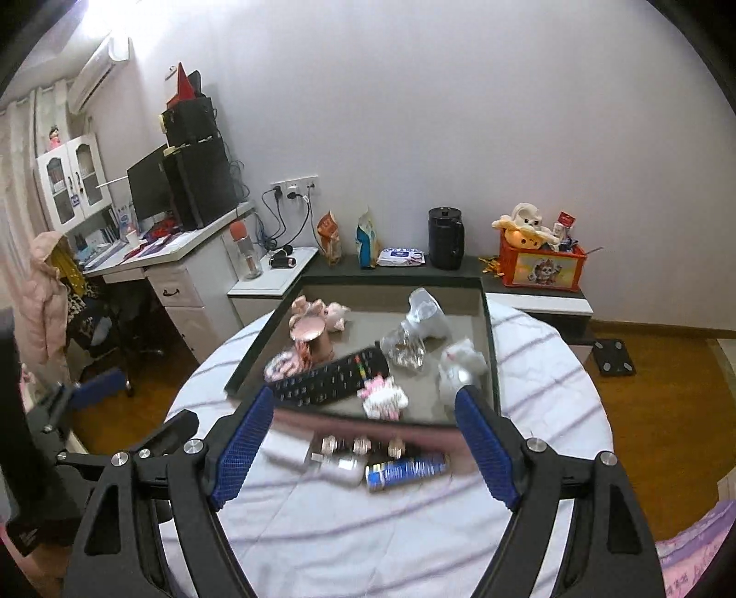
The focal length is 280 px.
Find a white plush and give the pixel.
(462, 359)
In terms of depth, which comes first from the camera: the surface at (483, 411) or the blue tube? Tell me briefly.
It's the surface at (483, 411).
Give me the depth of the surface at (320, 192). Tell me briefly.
Roughly 1164 mm.
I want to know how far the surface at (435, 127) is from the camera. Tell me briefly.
That's 880 mm.
